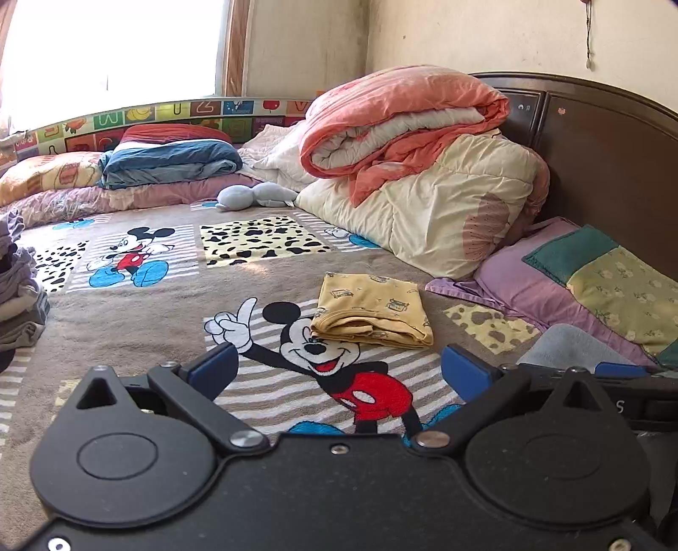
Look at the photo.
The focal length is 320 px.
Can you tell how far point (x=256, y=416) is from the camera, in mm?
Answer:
Looks like 305 millimetres.
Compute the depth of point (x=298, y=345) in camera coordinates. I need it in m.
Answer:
Estimated at 0.416 metres.
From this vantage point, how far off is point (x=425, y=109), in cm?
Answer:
Estimated at 73.3 centimetres.
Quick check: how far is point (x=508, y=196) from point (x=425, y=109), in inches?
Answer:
12.4 inches or so.
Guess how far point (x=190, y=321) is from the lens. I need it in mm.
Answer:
Depth: 436 millimetres.
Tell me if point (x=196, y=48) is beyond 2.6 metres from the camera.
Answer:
no
